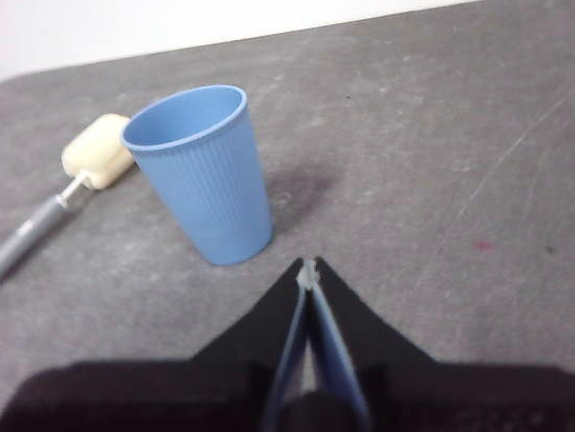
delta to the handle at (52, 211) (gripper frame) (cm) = 22.5 to the left / 10.6 down / 26.4 forward
